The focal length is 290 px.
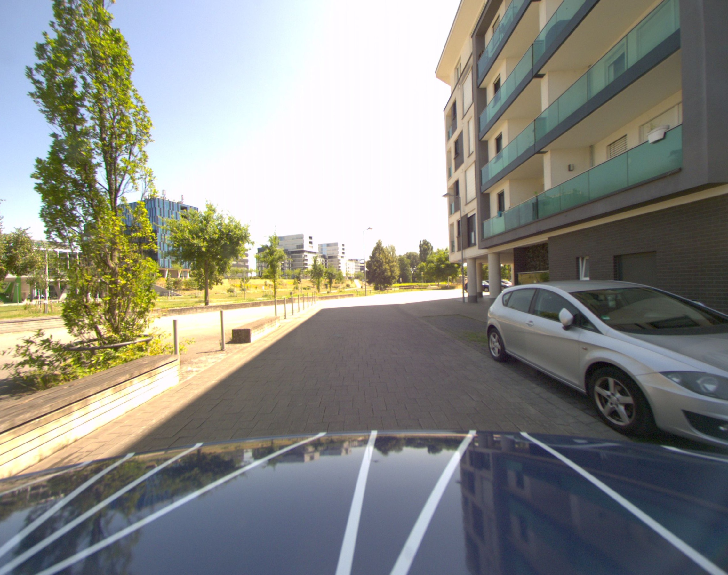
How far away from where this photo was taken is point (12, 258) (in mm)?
17466

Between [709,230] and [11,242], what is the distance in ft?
98.7

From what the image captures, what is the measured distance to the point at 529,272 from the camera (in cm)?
1299

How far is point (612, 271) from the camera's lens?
807 cm

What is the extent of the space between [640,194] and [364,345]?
7501 millimetres

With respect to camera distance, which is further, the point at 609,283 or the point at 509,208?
the point at 509,208

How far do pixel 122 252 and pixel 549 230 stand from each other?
1185 cm

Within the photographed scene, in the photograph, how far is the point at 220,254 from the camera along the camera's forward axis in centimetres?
1968

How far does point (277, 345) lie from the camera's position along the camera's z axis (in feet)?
27.0

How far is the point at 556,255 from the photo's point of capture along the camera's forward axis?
1039 centimetres

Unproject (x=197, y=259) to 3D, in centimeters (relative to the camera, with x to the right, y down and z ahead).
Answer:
(-1141, -189, 2057)

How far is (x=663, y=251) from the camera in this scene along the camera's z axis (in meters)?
6.63

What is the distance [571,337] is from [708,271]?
17.7 ft

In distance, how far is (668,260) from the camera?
6531 mm

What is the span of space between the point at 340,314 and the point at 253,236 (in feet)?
32.2

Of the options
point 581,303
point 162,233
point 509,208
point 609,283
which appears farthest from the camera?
point 162,233

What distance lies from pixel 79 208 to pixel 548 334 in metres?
7.59

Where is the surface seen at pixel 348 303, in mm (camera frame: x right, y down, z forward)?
(-1138, 1264, 23185)

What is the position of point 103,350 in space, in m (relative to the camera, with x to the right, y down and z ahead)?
(-4.56, 1.10, 5.30)

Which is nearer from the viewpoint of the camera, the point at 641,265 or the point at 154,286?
the point at 154,286

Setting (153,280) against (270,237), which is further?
(270,237)

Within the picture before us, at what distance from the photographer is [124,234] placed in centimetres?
560

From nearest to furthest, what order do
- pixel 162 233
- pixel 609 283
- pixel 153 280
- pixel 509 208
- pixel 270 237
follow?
pixel 153 280 → pixel 609 283 → pixel 509 208 → pixel 162 233 → pixel 270 237
